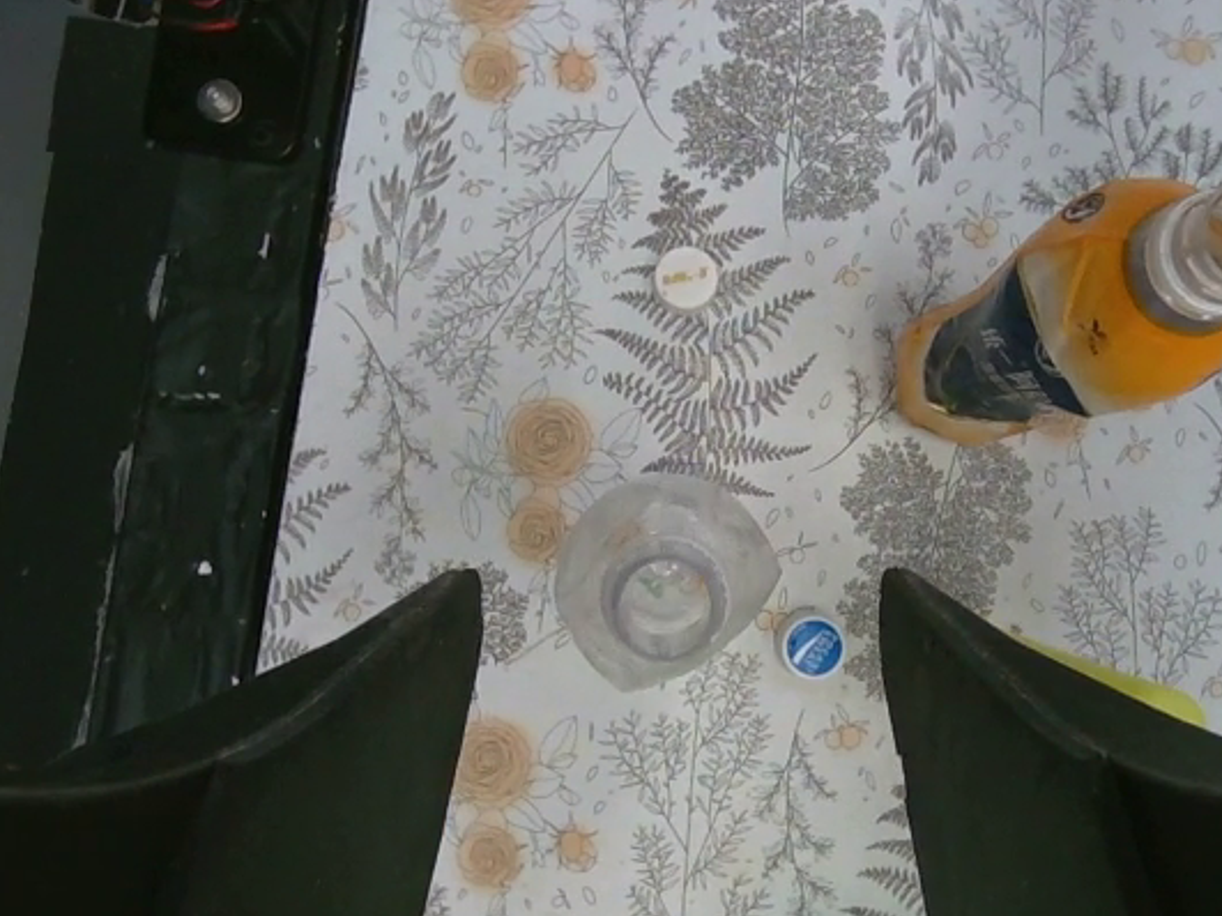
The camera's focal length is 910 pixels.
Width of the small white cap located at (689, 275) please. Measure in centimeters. That'd be about 2.9 cm.
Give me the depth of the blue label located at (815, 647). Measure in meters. I'd say 0.399 m.
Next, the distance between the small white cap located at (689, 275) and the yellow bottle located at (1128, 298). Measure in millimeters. 212 mm
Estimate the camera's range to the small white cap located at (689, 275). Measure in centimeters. Its depth is about 40.8 cm.
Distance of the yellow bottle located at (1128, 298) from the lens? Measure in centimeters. The camera is 23.5 cm from the yellow bottle located at (1128, 298).
